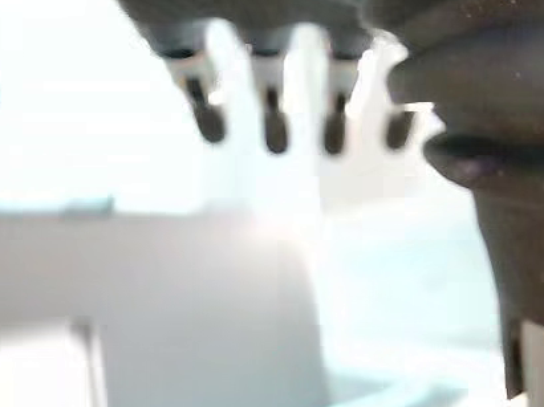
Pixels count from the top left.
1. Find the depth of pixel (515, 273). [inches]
The depth is 2.6 inches.
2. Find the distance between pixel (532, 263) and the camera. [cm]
Depth: 6.3 centimetres.
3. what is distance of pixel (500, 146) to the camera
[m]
Roughly 0.063 metres from the viewpoint.
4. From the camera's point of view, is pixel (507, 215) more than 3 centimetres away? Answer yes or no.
Yes
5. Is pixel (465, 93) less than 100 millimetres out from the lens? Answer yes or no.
Yes
